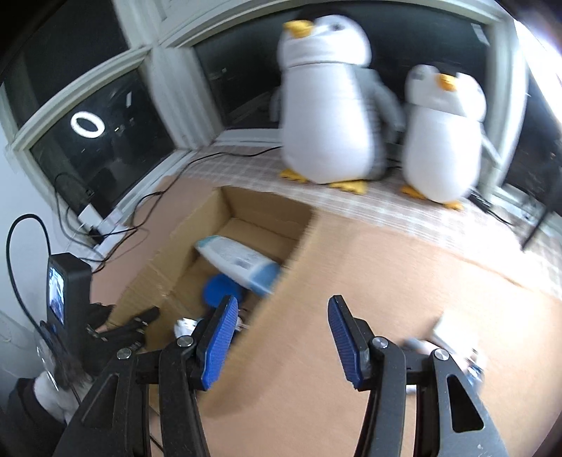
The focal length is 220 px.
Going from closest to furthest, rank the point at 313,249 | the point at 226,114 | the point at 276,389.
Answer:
the point at 276,389 < the point at 313,249 < the point at 226,114

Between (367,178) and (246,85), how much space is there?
18.67 inches

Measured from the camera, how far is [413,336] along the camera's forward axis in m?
0.179

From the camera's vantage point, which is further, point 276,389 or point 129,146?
point 129,146

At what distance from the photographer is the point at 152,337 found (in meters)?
0.235

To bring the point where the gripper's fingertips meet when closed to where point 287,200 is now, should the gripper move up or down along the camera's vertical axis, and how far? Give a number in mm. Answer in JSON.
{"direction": "up", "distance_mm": 87}

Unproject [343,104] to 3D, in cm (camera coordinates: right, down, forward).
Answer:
(8.1, -18.5, 23.5)

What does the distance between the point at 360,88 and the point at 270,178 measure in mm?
234

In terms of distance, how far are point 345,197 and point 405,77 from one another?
23.7cm

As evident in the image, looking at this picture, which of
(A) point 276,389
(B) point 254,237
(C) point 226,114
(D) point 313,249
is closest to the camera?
(A) point 276,389

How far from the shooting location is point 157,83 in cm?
38.7

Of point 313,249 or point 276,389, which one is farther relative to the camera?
point 313,249

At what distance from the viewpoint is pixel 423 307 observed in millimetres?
194

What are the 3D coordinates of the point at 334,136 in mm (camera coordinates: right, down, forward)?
(72, -149, 266)

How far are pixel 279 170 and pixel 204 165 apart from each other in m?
0.223

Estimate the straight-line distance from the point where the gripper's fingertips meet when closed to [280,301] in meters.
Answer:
0.077

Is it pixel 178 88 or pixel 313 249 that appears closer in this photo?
pixel 313 249

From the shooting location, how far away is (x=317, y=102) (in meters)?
0.245

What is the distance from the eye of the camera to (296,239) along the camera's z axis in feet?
0.924

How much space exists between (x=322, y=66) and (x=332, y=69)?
0.043 ft

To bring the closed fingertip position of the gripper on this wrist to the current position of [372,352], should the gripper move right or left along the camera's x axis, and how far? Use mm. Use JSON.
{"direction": "right", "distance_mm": 33}

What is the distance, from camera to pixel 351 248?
263 millimetres

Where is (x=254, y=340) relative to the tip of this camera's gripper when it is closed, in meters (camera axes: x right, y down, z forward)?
(-0.027, 0.053, 0.057)

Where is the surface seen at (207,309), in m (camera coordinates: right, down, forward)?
(-0.092, 0.081, 0.248)

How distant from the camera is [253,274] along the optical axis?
223 mm

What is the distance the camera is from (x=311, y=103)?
0.251 meters

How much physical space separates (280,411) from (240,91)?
0.681 meters
